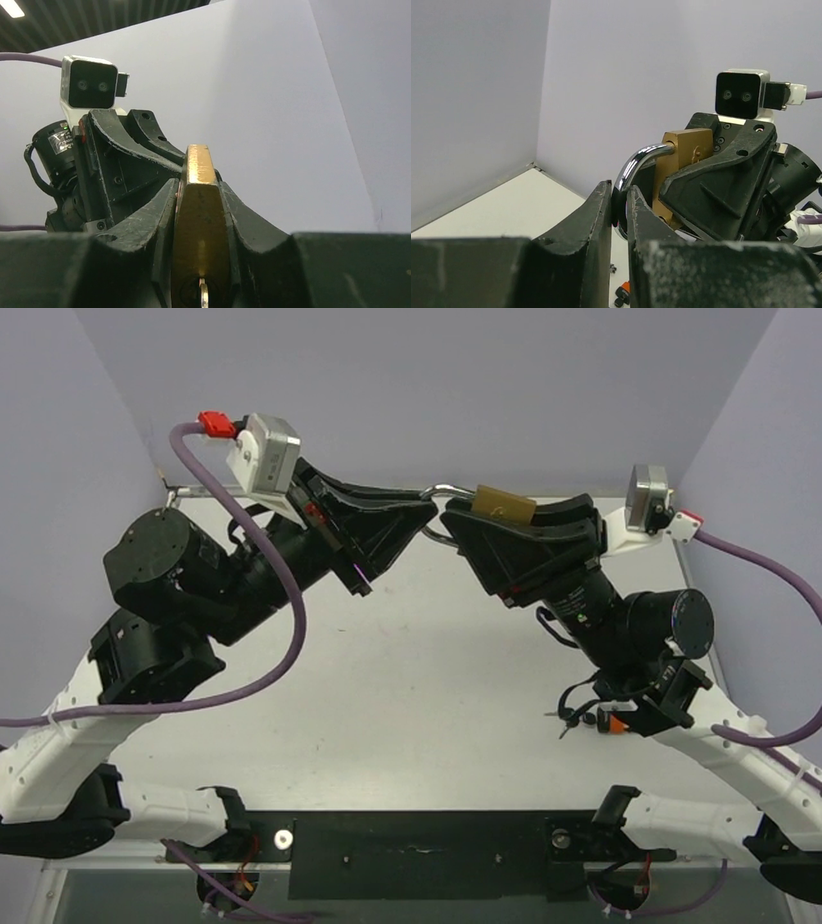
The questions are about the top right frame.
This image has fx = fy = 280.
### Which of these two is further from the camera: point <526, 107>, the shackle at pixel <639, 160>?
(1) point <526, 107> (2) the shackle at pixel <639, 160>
(1) point <526, 107>

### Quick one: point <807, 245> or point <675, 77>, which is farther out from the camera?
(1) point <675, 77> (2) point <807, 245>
(1) point <675, 77>

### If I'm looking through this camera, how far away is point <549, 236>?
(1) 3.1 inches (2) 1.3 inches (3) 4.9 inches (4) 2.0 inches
(1) 3.1 inches

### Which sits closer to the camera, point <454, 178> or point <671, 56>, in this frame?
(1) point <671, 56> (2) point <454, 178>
(1) point <671, 56>

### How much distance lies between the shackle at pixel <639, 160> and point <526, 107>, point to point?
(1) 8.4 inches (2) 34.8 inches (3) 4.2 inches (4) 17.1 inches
(2) 34.8 inches

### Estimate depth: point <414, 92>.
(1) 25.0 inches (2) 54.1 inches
(1) 25.0 inches

